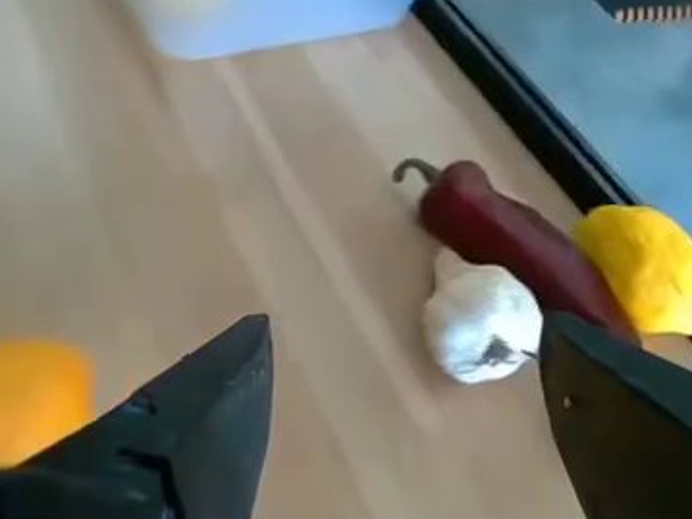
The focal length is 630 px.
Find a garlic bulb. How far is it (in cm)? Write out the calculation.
Pixel: (482, 311)
Opposite edges: (468, 383), (495, 267)
Size in the image = sqrt((495 - 468)^2 + (383 - 267)^2) = 119 px
True size ≈ 4.7 cm
Distance = focal length * true size / size in the image = 630 * 4.7 / 119 = 24.9 cm
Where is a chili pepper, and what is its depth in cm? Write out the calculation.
Pixel: (500, 234)
Opposite edges: (404, 160), (636, 342)
Size in the image = sqrt((636 - 404)^2 + (342 - 160)^2) = 295 px
True size ≈ 13.4 cm
Distance = focal length * true size / size in the image = 630 * 13.4 / 295 = 28.6 cm
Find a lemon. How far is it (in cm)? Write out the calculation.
Pixel: (644, 253)
Opposite edges: (616, 292), (691, 238)
Size in the image = sqrt((691 - 616)^2 + (292 - 238)^2) = 92 px
True size ≈ 4.3 cm
Distance = focal length * true size / size in the image = 630 * 4.3 / 92 = 29.4 cm
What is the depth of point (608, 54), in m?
2.413
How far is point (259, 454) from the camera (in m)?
0.097
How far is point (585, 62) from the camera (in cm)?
231.6
